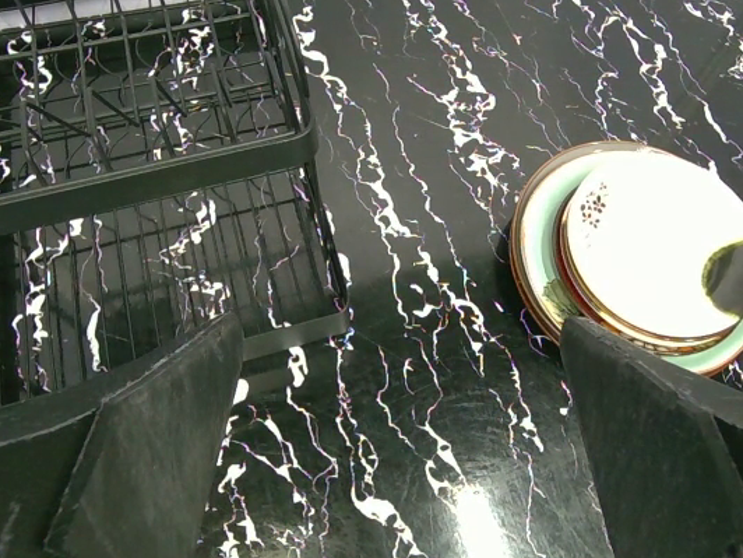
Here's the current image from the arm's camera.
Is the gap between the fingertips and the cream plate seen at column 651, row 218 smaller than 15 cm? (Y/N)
N
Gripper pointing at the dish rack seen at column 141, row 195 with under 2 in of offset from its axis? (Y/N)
N
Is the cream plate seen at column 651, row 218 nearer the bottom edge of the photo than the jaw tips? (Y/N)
N
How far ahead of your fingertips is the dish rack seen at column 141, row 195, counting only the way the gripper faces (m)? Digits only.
0.068
